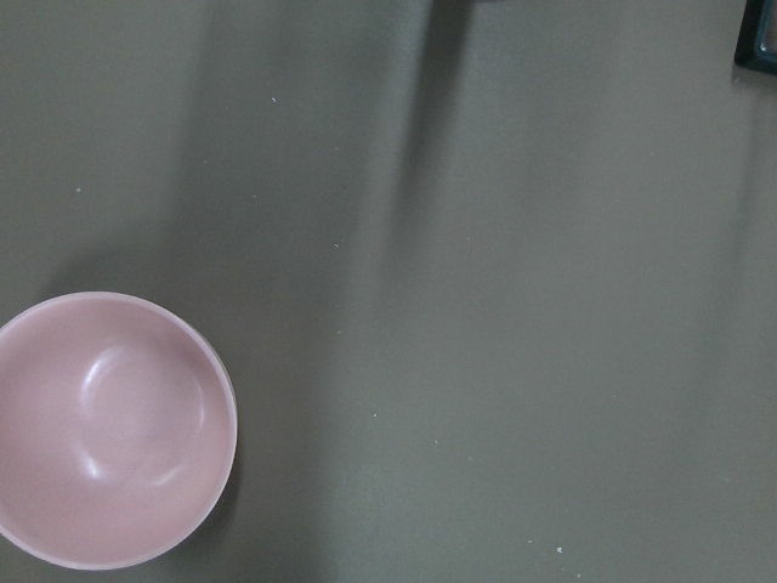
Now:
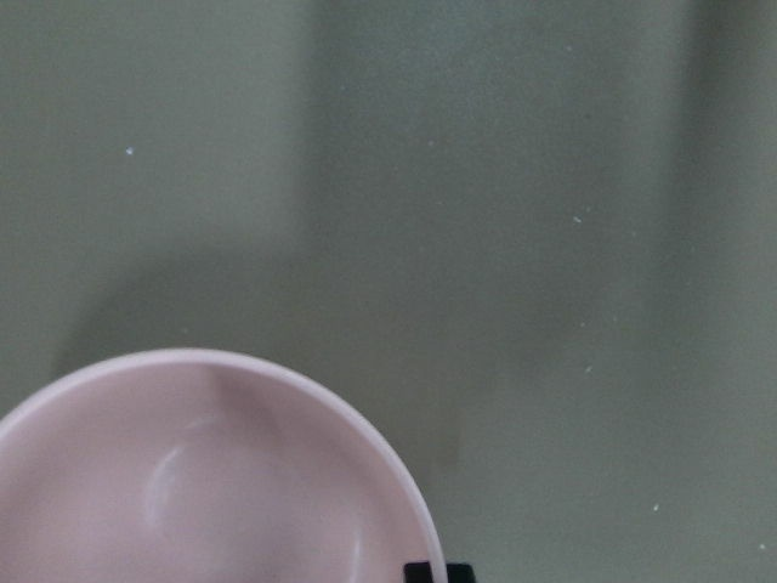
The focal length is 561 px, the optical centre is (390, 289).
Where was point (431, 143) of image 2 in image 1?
[256, 196]
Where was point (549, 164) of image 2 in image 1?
[323, 212]
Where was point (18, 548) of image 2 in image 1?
[1, 404]
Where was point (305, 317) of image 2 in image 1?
[177, 291]
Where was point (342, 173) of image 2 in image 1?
[204, 209]
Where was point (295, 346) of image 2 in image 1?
[171, 308]
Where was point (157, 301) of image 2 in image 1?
[91, 277]
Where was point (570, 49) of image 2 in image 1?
[337, 148]
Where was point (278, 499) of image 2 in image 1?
[152, 393]
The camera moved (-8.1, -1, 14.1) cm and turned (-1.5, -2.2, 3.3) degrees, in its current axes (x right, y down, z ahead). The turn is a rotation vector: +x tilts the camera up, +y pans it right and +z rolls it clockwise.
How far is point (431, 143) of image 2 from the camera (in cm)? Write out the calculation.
In image 1: (256, 196)
Lens distortion: small
Corrected for the turn = (256, 196) rotated by (1.5, 2.2, -3.3) degrees = (273, 189)
Parallax in x = 273 - 431 = -158 px
Pixels from centre = 273 - 390 = -117 px
Depth = (focal length × move right - pixels from centre × move ahead) / parallax = (561 × (-8.1) - (-117) × 14.1) / (-158) = (-4544.1 - (-1649.7)) / (-158) = -2894.4 / (-158) = 18.3 cm
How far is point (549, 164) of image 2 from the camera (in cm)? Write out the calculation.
In image 1: (323, 212)
Lens distortion: small
Corrected for the turn = (323, 212) rotated by (1.5, 2.2, -3.3) degrees = (340, 201)
Parallax in x = 340 - 549 = -209 px
Pixels from centre = 340 - 390 = -50 px
Depth = (focal length × move right - pixels from centre × move ahead) / parallax = (561 × (-8.1) - (-50) × 14.1) / (-209) = (-4544.1 - (-705)) / (-209) = -3839.1 / (-209) = 18.4 cm
